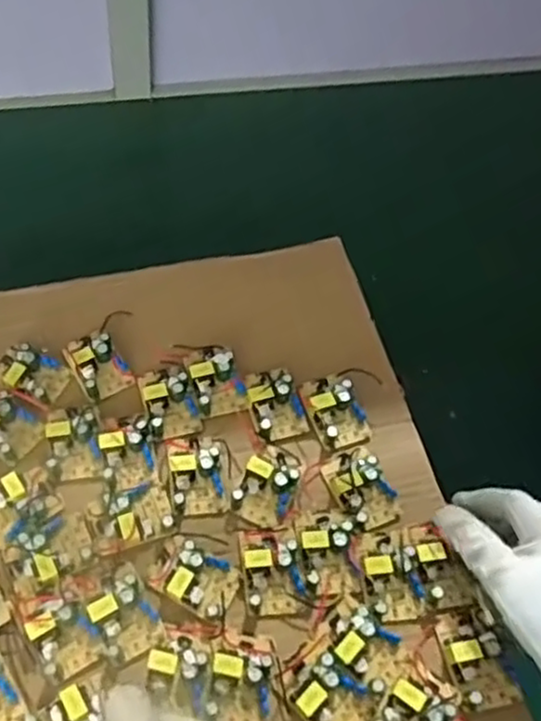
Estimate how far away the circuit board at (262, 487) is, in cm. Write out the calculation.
Edges: (284, 450), (249, 523)
Physical size ≈ 5.2 cm
Size in pixels = √((284 - 249)² + (523 - 450)²) = 81 px
Focal length ≈ 700 px
Distance = focal length × physical size / size in pixels = 700 × 5.2 / 81 = 44.9 cm
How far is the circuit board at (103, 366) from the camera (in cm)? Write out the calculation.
Edges: (83, 336), (114, 394)
Physical size ≈ 4.7 cm
Size in pixels = √((114 - 83)² + (394 - 336)²) = 66 px
Distance = focal length × physical size / size in pixels = 700 × 4.7 / 66 = 49.8 cm
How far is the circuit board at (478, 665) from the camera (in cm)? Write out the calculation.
Edges: (456, 609), (495, 709)
Physical size ≈ 6.1 cm
Size in pixels = √((495 - 456)² + (709 - 609)²) = 107 px
Distance = focal length × physical size / size in pixels = 700 × 6.1 / 107 = 39.9 cm
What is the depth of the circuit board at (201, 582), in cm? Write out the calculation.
Edges: (158, 553), (234, 599)
Physical size ≈ 5.3 cm
Size in pixels = √((234 - 158)² + (599 - 553)²) = 89 px
Distance = focal length × physical size / size in pixels = 700 × 5.3 / 89 = 41.7 cm
